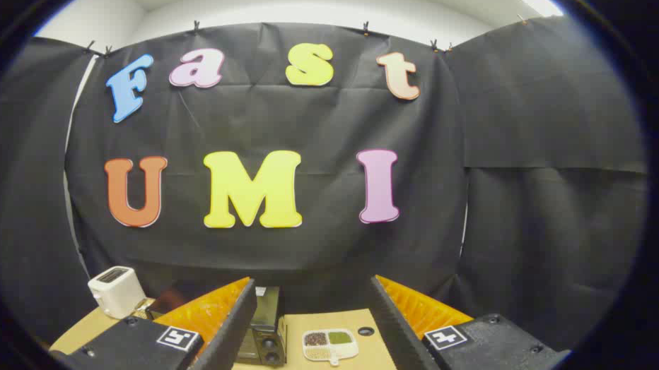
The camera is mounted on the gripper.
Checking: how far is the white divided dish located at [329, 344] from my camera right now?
512 mm from the camera.
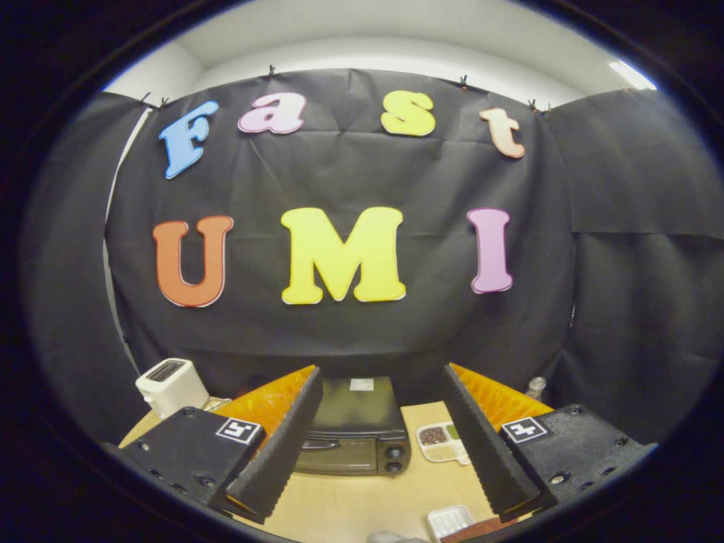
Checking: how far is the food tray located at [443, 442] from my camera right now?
422 mm from the camera.
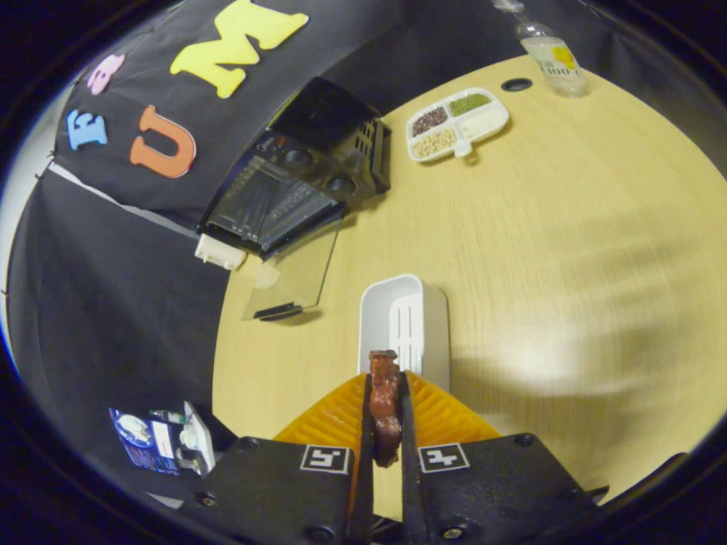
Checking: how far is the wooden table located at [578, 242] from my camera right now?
167 mm from the camera.
